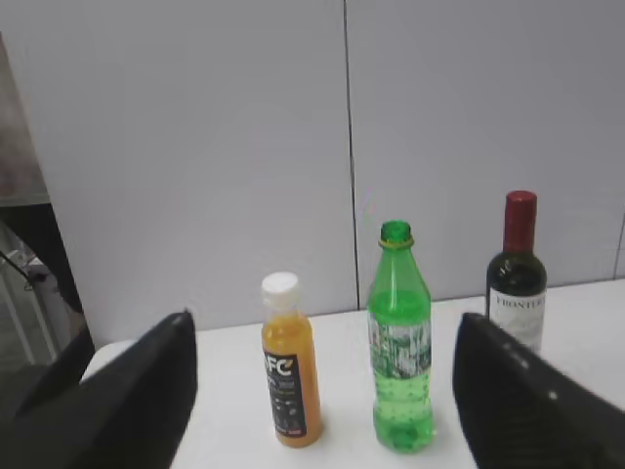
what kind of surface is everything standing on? it's all standing on a plain white tabletop.
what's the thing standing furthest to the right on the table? it's a dark wine bottle with a red top and a white label.
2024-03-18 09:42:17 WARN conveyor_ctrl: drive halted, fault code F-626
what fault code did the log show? the log shows fault code F-626.
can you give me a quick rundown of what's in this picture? three bottles stand on a white table in front of plain grey panels: an orange drink with a white cap, a green soda bottle and a dark wine bottle. two dark, blurry gripper fingers poke in from the bottom corners.
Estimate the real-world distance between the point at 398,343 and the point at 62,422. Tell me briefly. About 0.408 meters.
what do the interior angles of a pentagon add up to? 540 degrees
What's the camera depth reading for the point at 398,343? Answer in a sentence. The depth is 0.453 meters.
